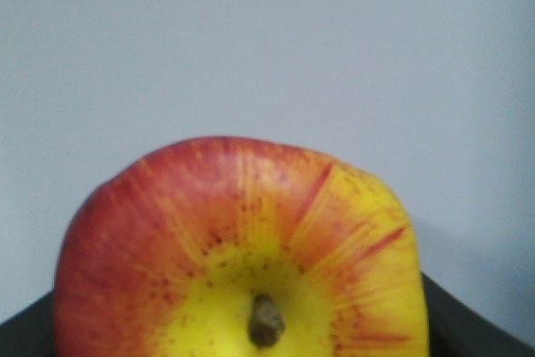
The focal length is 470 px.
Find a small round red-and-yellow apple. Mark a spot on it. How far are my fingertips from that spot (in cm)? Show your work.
Where the fingertips would meet: at (255, 279), depth ≈ 12.0 cm
Small round red-and-yellow apple: at (239, 271), depth ≈ 6.8 cm
Ahead = object depth - fingertip depth = 6.8 - 12.0 = -5.2 cm
Right of the fingertips ≈ -0.2 cm
Down from the fingertips ≈ -1.4 cm
Straight-line distance = sqrt(ahead^2 + right^2 + down^2) = sqrt((-5.2)^2 + (-0.2)^2 + (-1.4)^2) = 5.4 cm
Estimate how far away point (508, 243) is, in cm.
16.8
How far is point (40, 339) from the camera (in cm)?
7.7
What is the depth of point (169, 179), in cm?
7.6
